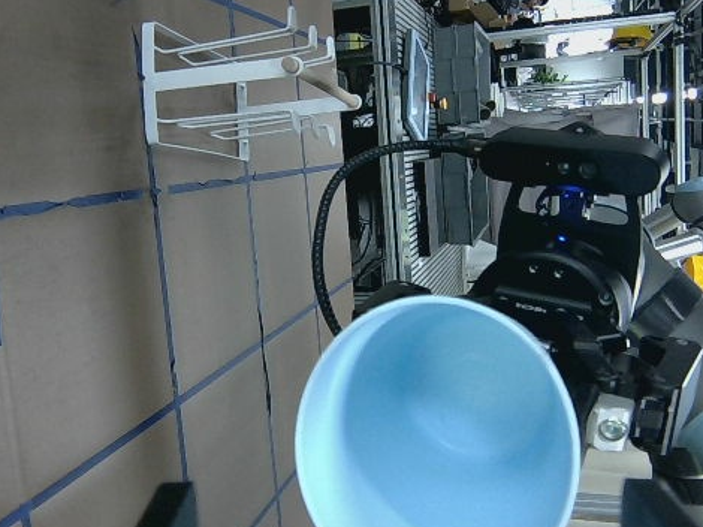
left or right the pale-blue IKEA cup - Right.
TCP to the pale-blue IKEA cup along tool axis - 8.3 centimeters.
